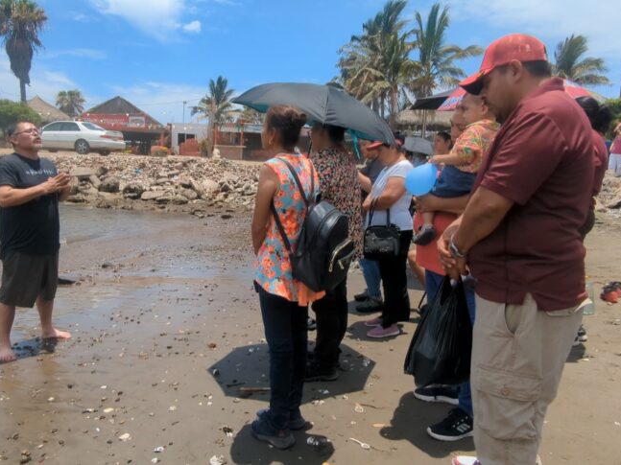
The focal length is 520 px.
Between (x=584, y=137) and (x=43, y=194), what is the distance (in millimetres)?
3886

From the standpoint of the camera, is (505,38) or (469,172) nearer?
(505,38)

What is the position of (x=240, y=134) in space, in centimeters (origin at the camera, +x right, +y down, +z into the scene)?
(-519, -723, 3806)

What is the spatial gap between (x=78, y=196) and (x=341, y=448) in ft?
62.2

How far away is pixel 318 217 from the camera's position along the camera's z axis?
2.92 metres

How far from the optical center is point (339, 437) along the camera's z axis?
3110 mm

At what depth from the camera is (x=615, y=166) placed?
14921mm

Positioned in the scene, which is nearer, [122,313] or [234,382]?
[234,382]

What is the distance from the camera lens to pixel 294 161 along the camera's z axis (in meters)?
3.00

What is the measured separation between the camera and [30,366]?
13.4ft

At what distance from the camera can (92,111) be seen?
56.2 metres

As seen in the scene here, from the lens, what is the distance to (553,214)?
1.93 m

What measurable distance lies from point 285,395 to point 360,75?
3450 centimetres

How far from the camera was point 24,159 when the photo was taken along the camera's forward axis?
4.29 m

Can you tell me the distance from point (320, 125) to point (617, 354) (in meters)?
3.06

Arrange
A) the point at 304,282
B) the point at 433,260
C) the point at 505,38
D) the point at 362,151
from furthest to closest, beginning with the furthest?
1. the point at 362,151
2. the point at 433,260
3. the point at 304,282
4. the point at 505,38

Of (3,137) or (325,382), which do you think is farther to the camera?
(3,137)

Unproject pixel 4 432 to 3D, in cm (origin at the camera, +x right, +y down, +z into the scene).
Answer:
(-188, 123, 311)

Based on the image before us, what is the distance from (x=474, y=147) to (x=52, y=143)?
95.4 ft

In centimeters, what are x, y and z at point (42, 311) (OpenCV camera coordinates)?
(-240, 71, 454)

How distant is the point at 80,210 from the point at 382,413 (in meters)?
16.6

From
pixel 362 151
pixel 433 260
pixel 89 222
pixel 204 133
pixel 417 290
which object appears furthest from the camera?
pixel 204 133

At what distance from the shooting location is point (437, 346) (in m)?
2.57
